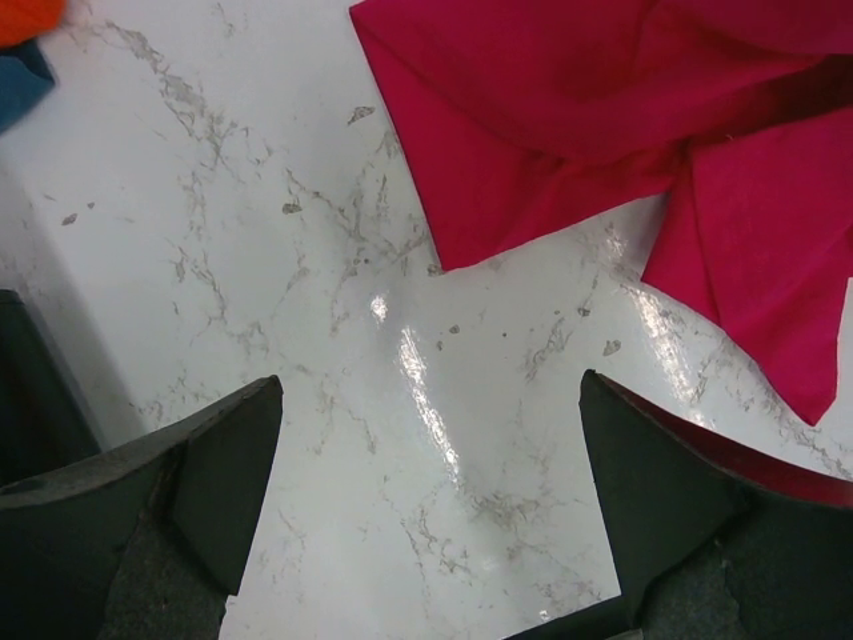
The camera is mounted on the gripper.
**Question:** In this image, is the shirt at (560, 134) less than 8 cm from the tips of the fingers?
**Answer:** no

